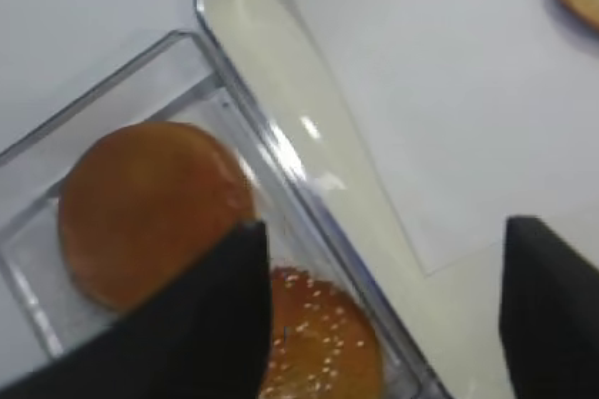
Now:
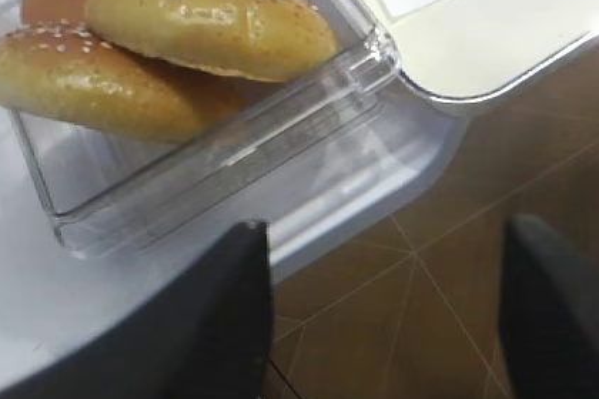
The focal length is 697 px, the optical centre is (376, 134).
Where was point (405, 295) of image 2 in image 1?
hidden
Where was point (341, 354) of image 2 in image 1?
hidden
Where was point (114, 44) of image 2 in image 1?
out of view
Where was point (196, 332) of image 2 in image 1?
on the gripper
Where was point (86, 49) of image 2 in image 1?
out of view
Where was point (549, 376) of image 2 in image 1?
on the gripper
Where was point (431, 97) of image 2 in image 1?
out of view
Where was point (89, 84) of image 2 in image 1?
out of view
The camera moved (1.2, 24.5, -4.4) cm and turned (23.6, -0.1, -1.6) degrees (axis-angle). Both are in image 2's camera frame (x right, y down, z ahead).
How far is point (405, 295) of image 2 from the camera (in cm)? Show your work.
Match in image 1: hidden, so can't triangulate
Depth by eye ≈ 110.0 cm
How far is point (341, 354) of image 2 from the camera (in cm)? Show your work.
Match in image 1: hidden, so can't triangulate
Depth by eye ≈ 107.3 cm
